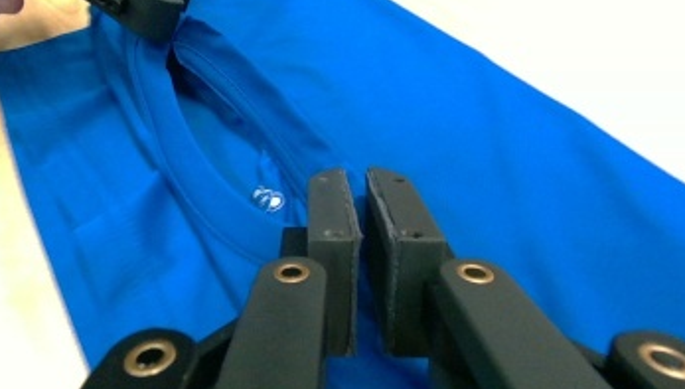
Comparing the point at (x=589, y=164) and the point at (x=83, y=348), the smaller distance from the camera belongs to the point at (x=83, y=348).
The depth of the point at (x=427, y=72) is 21.4 centimetres.
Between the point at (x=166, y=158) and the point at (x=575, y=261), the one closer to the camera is the point at (x=575, y=261).
